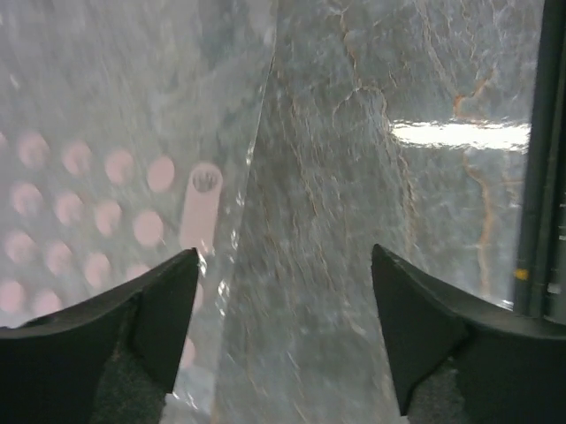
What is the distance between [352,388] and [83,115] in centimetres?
29.1

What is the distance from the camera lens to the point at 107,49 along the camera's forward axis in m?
0.274

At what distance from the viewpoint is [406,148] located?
216mm

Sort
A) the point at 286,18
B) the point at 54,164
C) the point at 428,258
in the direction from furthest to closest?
the point at 54,164 → the point at 286,18 → the point at 428,258

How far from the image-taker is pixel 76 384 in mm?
63

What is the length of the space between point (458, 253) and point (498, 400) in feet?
0.523

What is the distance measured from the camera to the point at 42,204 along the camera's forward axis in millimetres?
292

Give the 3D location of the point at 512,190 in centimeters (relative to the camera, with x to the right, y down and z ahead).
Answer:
(13.1, -1.4, 20.1)

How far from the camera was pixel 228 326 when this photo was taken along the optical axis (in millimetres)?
247

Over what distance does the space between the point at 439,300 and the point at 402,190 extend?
137mm

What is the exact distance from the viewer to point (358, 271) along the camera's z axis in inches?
8.81

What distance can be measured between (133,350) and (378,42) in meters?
0.219

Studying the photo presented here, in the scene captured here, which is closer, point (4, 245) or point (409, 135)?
point (409, 135)

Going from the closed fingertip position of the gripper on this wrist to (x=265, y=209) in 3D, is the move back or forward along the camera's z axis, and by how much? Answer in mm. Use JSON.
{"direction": "forward", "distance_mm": 91}

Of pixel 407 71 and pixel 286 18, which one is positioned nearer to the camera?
pixel 407 71

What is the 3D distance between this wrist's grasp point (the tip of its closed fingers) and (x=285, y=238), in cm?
8.7

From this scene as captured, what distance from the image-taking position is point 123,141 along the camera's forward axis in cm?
27.0

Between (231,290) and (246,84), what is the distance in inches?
5.75

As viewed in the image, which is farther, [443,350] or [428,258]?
[428,258]

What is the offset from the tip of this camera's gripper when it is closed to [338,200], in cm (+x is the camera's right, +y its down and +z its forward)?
(3.4, -2.7, 7.8)

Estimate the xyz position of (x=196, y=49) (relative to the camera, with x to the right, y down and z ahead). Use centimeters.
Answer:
(-6.7, -12.1, 25.3)

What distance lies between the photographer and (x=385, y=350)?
0.219 metres

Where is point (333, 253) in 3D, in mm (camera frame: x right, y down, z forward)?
(30, 27, 228)

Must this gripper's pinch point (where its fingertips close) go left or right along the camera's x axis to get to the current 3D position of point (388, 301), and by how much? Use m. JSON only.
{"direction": "right", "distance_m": 0.038}

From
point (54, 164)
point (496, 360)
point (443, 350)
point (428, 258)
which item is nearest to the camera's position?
point (496, 360)

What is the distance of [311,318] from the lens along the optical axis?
0.760ft

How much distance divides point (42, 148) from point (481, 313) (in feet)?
1.117
